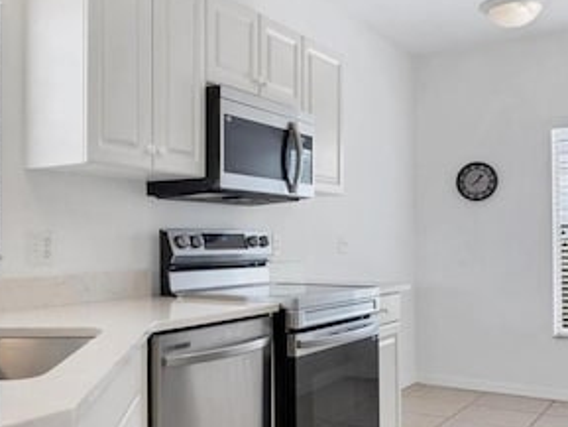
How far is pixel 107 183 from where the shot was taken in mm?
2610

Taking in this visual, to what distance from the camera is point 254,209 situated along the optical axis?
11.6 feet

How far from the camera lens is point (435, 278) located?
5.40 meters

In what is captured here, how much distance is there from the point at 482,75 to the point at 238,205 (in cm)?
273

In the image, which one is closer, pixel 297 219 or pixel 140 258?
pixel 140 258

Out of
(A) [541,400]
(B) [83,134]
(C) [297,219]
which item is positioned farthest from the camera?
(A) [541,400]

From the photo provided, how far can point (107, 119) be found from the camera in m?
2.22

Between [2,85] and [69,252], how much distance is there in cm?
64

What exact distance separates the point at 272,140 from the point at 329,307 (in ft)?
2.65

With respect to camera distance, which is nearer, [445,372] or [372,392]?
[372,392]

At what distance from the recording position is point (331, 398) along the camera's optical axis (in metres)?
2.63

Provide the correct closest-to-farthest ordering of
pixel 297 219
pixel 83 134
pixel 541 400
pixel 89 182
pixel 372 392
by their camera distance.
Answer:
1. pixel 83 134
2. pixel 89 182
3. pixel 372 392
4. pixel 297 219
5. pixel 541 400

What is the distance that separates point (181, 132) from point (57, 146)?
52 centimetres

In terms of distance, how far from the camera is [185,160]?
8.47 feet

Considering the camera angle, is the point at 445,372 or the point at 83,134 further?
the point at 445,372

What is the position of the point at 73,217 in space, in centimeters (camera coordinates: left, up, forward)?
(79, -2, 246)

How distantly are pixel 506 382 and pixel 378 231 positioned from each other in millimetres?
1505

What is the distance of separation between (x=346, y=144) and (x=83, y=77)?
2.53 meters

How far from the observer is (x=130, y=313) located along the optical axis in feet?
7.05

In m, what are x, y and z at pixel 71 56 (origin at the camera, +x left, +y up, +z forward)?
(0.70, 0.52, 2.18)

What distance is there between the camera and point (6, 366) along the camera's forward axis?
5.87ft

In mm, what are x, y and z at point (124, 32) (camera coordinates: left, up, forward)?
(553, 621, 2306)

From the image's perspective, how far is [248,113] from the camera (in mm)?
2847
